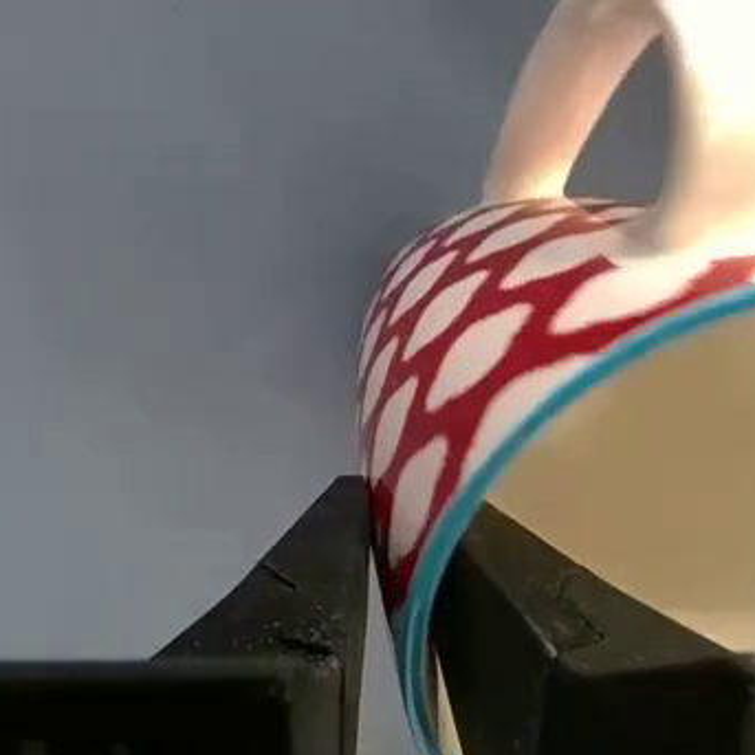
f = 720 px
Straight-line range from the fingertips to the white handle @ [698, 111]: 7 centimeters.
